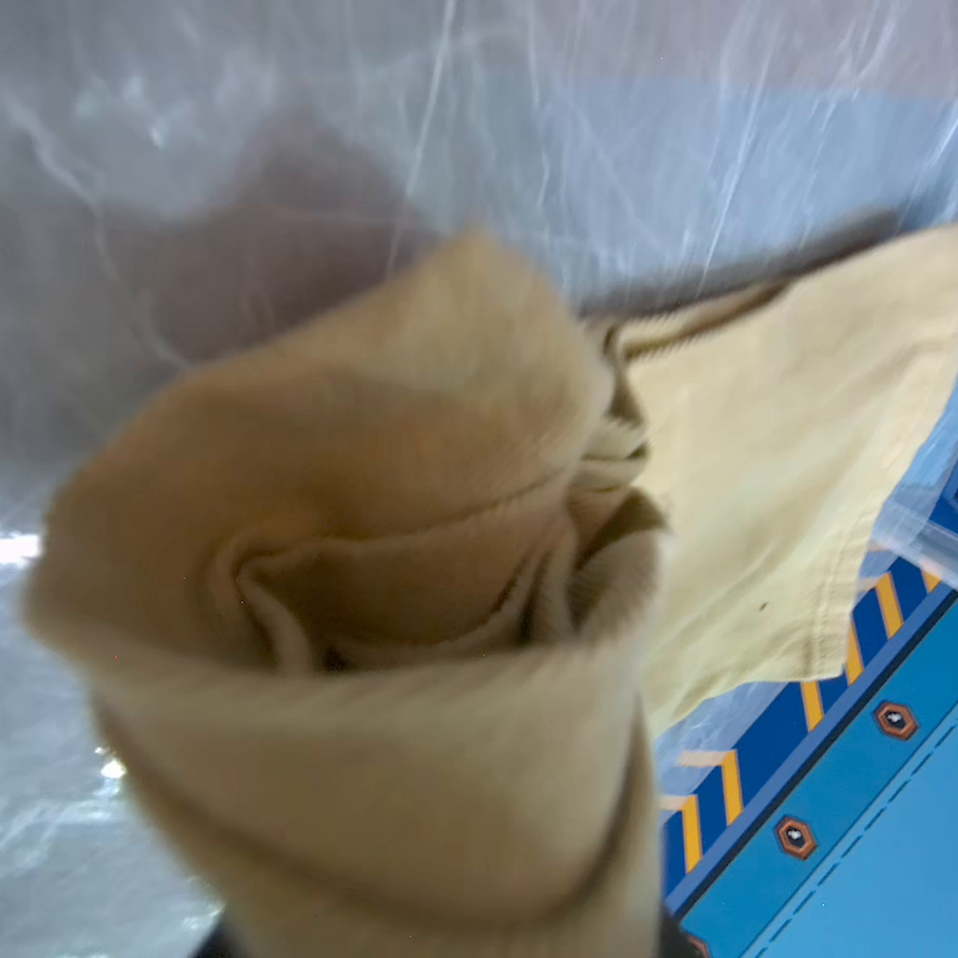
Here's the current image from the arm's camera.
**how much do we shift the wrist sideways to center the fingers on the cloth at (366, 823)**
Left by 10 millimeters.

